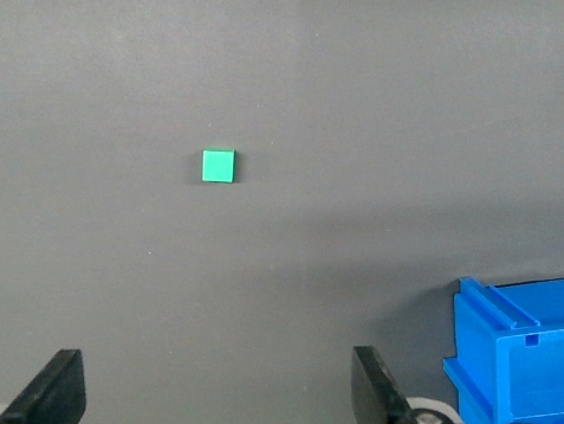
**Estimate depth: the green cube near (218, 166).
1. 0.28 meters 2. 1.00 meters 3. 0.53 meters 4. 1.88 meters**
3.

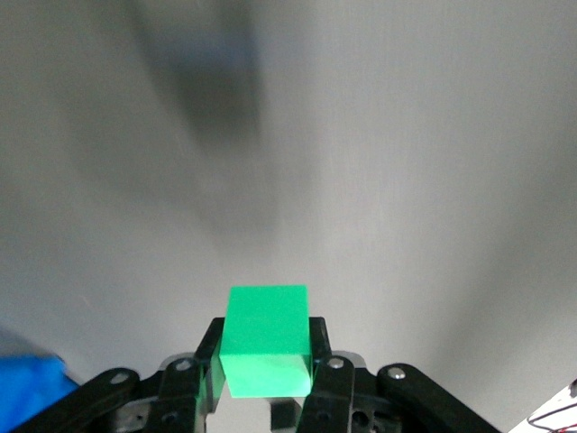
**Estimate depth: the green cube near (267, 341).
1. 0.71 meters 2. 0.40 meters 3. 0.23 meters 4. 0.13 meters**
4.

